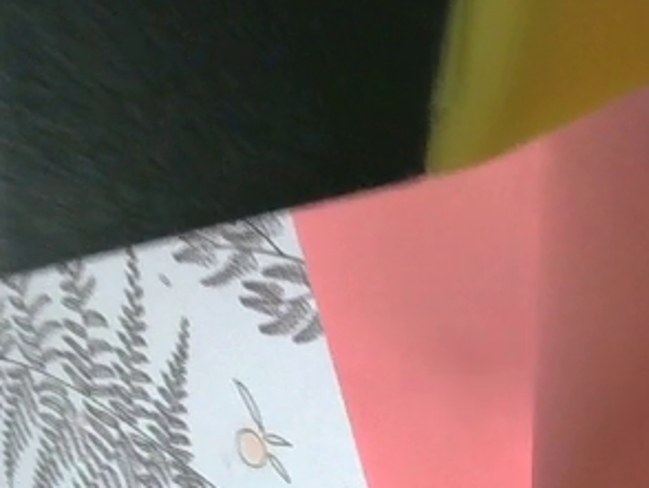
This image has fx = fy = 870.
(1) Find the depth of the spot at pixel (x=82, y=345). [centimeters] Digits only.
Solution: 21.4
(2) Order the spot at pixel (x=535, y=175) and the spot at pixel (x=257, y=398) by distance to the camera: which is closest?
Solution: spot at pixel (x=535, y=175)
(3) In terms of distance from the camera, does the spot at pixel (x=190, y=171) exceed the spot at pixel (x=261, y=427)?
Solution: no
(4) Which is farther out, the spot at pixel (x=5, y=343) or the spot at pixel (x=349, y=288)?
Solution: spot at pixel (x=5, y=343)
